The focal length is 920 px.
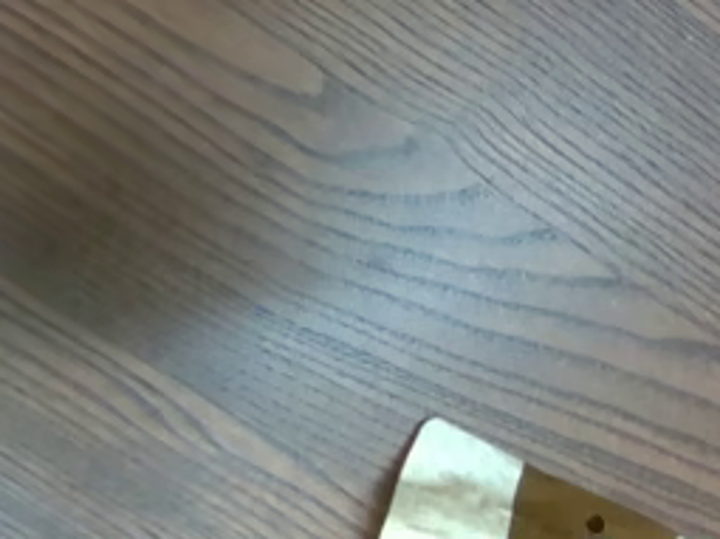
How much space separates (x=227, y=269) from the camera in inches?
13.12

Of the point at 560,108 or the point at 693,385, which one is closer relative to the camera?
the point at 560,108

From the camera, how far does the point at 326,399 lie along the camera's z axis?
0.345 m

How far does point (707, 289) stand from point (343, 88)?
158 mm

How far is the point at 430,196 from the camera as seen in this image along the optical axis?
0.342m

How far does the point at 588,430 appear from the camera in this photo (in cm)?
36.3

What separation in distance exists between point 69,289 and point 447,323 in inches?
5.53

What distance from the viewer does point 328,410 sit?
346mm

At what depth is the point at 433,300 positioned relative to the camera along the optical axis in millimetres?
347

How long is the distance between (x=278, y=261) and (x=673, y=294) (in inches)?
5.93

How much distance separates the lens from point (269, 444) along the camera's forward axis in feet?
1.129

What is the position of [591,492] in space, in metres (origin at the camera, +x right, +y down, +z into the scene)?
(0.090, 0.088, 0.367)

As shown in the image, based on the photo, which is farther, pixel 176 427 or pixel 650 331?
pixel 650 331

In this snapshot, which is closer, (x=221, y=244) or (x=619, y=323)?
(x=221, y=244)

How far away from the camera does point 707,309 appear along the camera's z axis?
1.194ft

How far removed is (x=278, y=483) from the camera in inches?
13.65

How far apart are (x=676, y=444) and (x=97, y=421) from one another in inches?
8.82

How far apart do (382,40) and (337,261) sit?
0.080 metres

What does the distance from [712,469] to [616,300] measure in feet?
0.265

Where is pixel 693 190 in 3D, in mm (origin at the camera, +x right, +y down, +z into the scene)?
(122, -29, 357)

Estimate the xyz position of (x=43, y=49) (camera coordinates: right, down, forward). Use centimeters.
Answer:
(-11.0, -7.7, 31.3)
